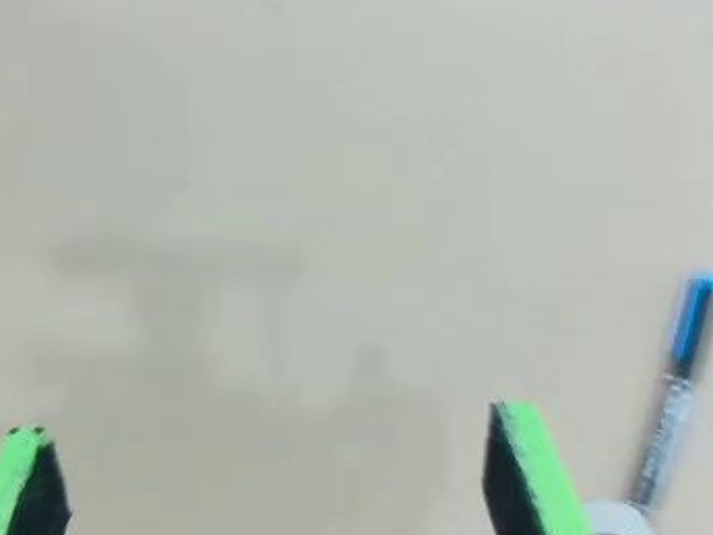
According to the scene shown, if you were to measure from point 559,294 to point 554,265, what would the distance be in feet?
0.04

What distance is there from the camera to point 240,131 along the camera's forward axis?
0.819 ft

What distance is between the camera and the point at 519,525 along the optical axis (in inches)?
4.41

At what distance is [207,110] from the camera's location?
24.7 cm

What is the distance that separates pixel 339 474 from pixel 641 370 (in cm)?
13.1

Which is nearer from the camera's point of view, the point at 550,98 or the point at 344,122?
the point at 344,122

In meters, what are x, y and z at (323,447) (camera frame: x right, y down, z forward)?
(-0.011, 0.062, 0.253)

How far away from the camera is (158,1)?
9.59 inches

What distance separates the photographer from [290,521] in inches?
9.80

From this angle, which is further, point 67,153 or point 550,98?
point 550,98

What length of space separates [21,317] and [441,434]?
0.15 m

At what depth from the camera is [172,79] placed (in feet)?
0.80

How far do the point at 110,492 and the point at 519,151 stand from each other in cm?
19.2

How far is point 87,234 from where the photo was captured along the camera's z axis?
23.4 cm

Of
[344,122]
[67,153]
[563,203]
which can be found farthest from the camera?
[563,203]

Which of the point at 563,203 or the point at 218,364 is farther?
the point at 563,203

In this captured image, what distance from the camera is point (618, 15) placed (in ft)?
0.97

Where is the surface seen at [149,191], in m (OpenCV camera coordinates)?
(-0.068, -0.025, 0.240)

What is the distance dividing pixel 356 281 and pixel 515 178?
74 millimetres

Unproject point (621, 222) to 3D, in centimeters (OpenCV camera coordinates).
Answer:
(10.7, -1.8, 29.0)

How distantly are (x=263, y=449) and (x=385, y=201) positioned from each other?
0.313 feet

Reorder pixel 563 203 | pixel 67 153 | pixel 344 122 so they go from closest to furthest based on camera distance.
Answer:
pixel 67 153 < pixel 344 122 < pixel 563 203

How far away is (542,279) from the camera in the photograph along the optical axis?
279 mm
